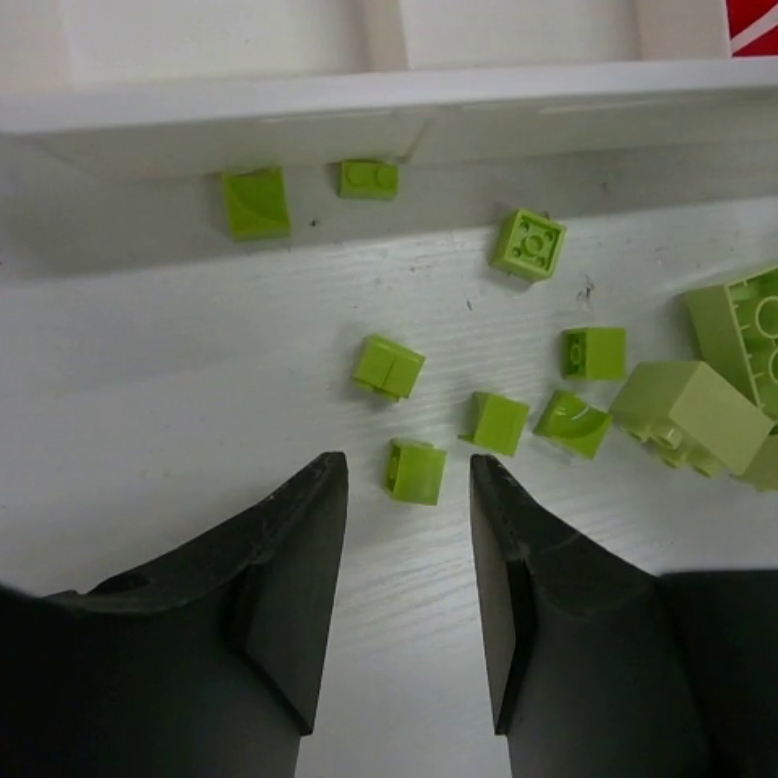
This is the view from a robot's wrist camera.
(1) Say how far the lime green brick near (255, 195) is from the green lego near (681, 406). Give it in inches. Just the number.
Solution: 5.1
(2) i wonder if the green lego near (681, 406) is wider than 0.73 inches
Answer yes or no.
Solution: Yes.
(3) width of the lime green brick near (255, 195), in inches? Just the number.
Solution: 0.6
